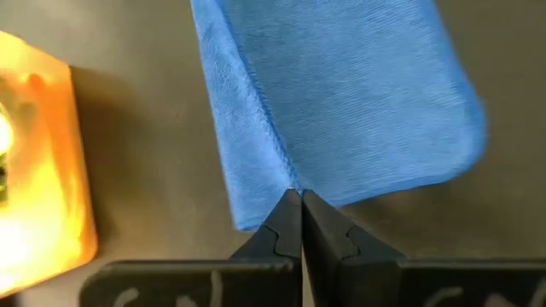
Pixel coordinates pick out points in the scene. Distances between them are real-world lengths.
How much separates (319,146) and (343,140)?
0.016m

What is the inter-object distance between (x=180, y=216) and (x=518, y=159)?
9.10 inches

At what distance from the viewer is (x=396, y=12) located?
6.66 inches

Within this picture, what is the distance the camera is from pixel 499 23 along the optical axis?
0.481ft

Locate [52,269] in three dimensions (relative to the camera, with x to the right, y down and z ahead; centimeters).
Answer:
(-20.7, 10.5, 25.4)

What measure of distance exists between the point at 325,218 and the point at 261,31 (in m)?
0.166

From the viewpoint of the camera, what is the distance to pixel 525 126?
0.458 ft

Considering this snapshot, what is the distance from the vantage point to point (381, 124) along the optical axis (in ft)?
0.552

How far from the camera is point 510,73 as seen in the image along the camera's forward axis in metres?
0.143

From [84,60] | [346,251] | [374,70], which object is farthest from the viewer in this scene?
[84,60]

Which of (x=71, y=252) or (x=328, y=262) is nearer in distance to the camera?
(x=328, y=262)

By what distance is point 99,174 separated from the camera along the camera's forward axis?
0.938 ft

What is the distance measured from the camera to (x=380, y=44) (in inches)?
6.80

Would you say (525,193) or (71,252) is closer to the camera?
(525,193)

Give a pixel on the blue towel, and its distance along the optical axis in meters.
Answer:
(342, 101), 0.179 meters

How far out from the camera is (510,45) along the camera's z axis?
0.144m

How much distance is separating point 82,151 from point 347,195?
0.944 ft

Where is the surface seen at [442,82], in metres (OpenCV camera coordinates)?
(0.096, -0.043, 0.157)
